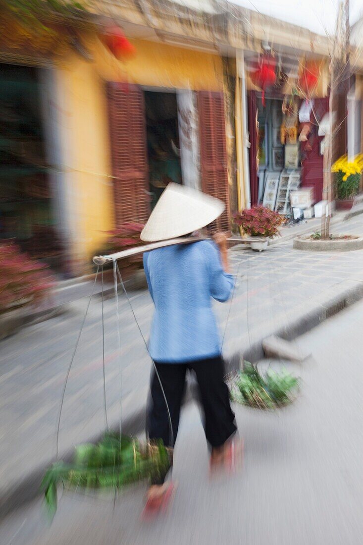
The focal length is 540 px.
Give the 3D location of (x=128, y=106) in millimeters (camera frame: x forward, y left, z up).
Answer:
(7445, 734, 2273)

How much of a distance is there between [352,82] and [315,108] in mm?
2534

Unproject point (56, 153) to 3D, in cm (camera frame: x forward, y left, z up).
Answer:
(683, 157, 149)

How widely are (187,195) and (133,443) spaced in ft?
4.07

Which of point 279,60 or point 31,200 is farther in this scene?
point 279,60

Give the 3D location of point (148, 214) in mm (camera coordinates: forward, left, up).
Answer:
(7973, 480, 848)

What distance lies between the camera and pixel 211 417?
2.84 meters

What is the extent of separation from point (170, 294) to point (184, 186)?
22.5 feet

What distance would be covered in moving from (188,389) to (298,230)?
7349 mm

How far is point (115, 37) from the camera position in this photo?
6.55m

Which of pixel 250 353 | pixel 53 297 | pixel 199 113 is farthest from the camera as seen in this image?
pixel 199 113

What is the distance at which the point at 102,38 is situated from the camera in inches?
260

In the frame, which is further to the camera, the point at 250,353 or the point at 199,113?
the point at 199,113

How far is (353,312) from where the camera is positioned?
5.80 meters

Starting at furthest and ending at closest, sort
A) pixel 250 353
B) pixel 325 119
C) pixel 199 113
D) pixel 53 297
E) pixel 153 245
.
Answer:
pixel 325 119 > pixel 199 113 > pixel 53 297 > pixel 250 353 > pixel 153 245

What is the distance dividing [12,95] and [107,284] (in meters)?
2.59

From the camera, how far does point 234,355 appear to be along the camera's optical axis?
14.8ft

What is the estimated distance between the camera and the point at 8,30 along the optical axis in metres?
5.57

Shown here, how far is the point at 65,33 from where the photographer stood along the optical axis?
636cm

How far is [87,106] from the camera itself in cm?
704

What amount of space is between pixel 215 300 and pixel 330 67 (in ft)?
16.1

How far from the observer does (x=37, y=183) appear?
22.8ft

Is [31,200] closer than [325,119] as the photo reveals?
Yes
